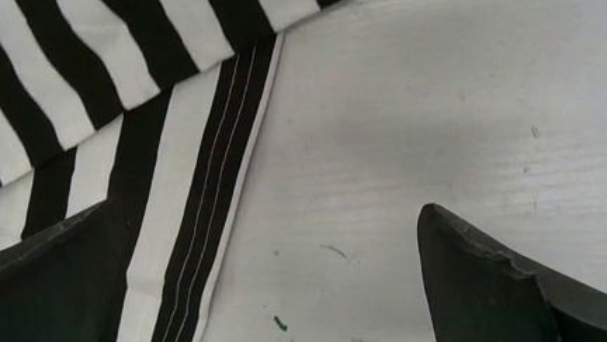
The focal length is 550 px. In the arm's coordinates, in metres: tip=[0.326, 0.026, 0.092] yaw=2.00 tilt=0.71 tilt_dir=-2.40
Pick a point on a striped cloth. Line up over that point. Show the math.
Striped cloth: at (62, 38)
Where the gripper would land: (325, 156)
Error right in the image ≈ -0.114 m
Error up in the image ≈ 0.046 m
Image right, in the arm's axes = (cos(yaw), sin(yaw)) = (cos(2.00), sin(2.00)) = (-0.416, 0.909)
Image up, in the arm's axes = (-sin(yaw), cos(yaw)) = (-0.909, -0.416)
Move = error right · image right + error up · image up = -0.114 · (-0.416, 0.909) + 0.046 · (-0.909, -0.416) = (0.006, -0.123) m
Goal = tip + move = (0.326, 0.026) + (0.006, -0.123) = (0.332, -0.097) m
Distance to move = √(0.006² + (-0.123)²) = 0.123 m
Lined up before moving (within 0.02 m)? 0.123 ≥ 0.02, so no
